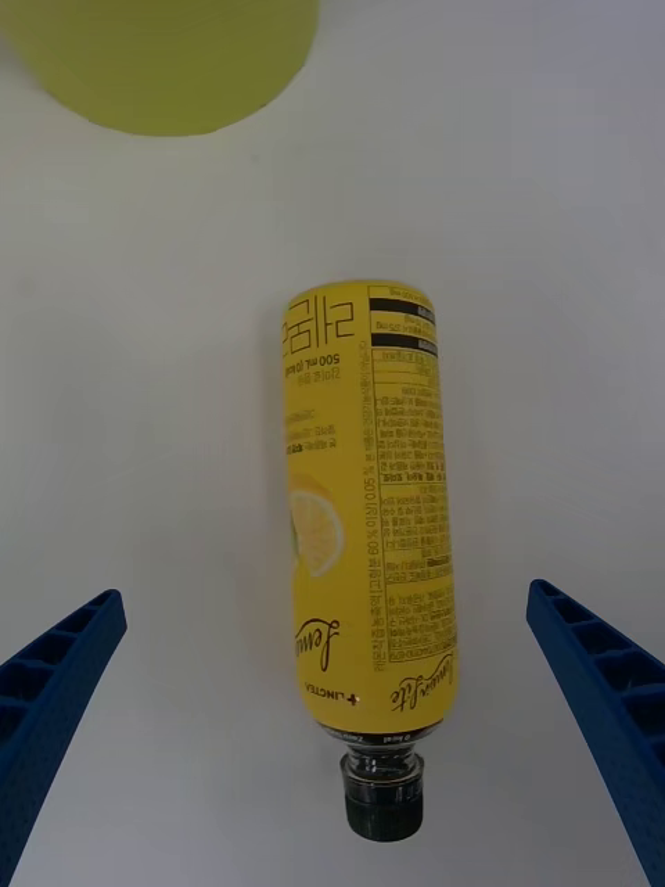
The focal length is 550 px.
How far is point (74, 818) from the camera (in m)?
0.23
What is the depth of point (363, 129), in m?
0.28
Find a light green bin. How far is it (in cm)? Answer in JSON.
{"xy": [166, 63], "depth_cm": 22.3}
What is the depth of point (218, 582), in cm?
24.3
